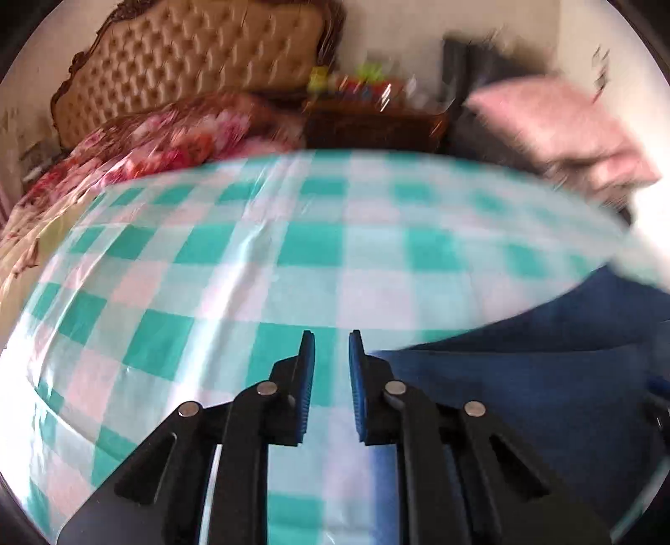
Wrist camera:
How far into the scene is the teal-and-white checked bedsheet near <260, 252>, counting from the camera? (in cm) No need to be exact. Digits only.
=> 24
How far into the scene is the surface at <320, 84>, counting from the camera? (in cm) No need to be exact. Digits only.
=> 95
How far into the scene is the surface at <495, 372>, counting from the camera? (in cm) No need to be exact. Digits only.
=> 15
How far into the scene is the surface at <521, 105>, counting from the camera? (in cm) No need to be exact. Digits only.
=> 54
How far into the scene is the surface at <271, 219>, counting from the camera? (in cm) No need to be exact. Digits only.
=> 28
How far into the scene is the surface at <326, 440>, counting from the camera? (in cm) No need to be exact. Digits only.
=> 13
